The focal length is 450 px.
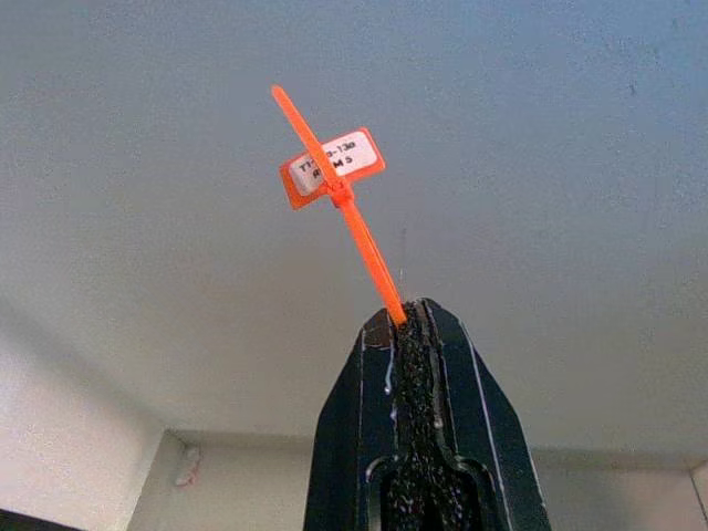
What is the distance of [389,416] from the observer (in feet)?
0.234

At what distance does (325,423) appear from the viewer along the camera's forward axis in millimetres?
74

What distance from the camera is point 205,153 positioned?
13.13 inches

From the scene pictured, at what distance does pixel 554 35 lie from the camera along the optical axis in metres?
0.239

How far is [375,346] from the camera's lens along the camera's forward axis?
8.5cm

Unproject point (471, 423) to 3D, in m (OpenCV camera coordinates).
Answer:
(0.017, 0.025, 0.069)

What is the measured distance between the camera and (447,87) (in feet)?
0.882

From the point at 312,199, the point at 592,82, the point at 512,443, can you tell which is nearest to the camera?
the point at 512,443

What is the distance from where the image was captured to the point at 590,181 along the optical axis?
30.2 centimetres

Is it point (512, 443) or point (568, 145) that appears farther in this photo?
point (568, 145)

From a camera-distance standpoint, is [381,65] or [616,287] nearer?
[381,65]

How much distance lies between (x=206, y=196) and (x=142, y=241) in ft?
0.355

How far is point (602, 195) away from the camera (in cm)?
30.9

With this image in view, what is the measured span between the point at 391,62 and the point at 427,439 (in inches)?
9.56

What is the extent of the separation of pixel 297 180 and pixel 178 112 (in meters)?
0.228

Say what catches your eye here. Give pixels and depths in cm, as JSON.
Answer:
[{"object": "labelled tag", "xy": [332, 168], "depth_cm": 12.0}]

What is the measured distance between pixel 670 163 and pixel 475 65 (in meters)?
0.142

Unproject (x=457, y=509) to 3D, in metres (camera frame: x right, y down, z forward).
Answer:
(0.014, 0.034, 0.062)
